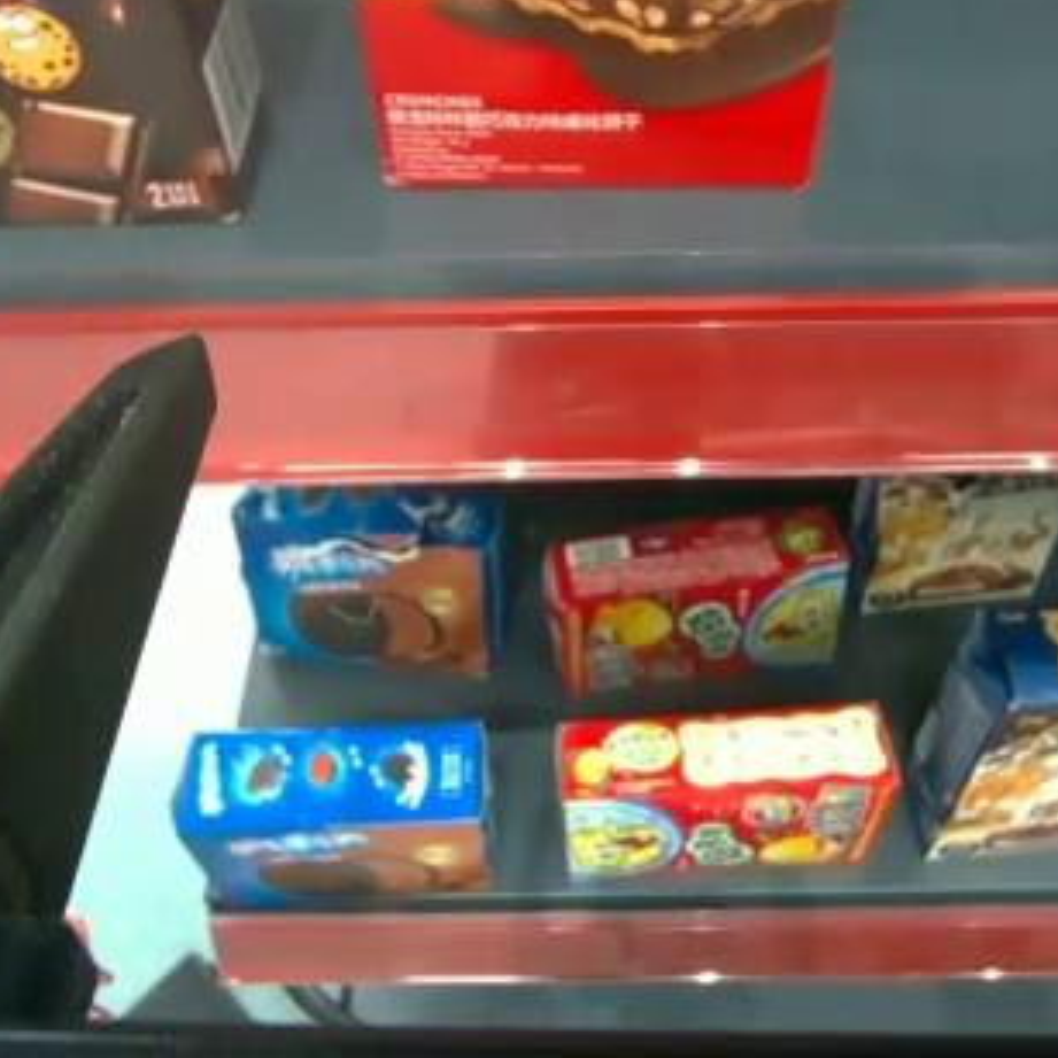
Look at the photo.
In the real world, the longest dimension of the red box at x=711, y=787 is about 5.6 in.
